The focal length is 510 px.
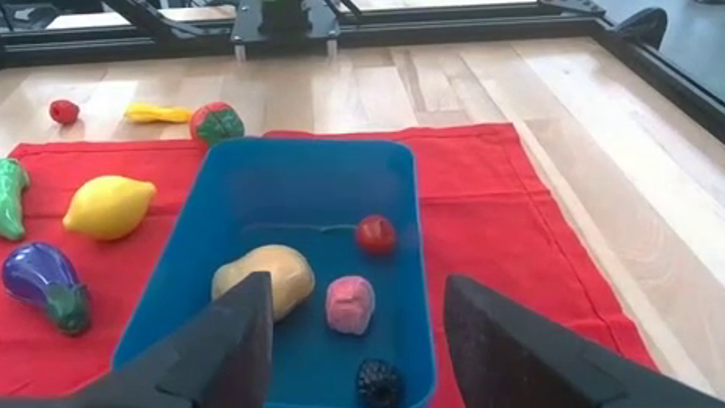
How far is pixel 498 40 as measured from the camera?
2.061 feet

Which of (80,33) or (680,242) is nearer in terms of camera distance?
(680,242)

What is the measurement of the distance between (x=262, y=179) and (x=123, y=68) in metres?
0.344

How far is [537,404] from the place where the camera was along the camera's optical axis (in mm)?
72

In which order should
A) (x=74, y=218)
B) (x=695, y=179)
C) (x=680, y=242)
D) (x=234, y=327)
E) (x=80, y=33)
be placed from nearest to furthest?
1. (x=234, y=327)
2. (x=74, y=218)
3. (x=680, y=242)
4. (x=695, y=179)
5. (x=80, y=33)

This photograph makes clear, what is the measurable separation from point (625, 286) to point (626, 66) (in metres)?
0.338

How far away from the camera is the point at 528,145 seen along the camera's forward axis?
17.44 inches

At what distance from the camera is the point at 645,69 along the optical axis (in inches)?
21.40

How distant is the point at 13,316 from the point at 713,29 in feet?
11.811

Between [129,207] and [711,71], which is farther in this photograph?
[711,71]

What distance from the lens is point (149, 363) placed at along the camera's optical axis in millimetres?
65

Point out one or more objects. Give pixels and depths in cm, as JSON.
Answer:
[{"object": "tan potato", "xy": [286, 269], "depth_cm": 27.4}, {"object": "dark berry", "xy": [380, 382], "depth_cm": 24.1}]

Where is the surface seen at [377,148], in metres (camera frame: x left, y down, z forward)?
(-0.008, -0.034, 0.320)

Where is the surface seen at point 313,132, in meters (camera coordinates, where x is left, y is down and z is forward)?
(0.046, -0.064, 0.459)

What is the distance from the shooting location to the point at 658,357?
28.2 centimetres

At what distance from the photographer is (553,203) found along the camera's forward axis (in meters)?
0.379

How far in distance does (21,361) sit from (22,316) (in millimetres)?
35

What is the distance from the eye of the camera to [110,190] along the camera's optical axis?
32.4 cm
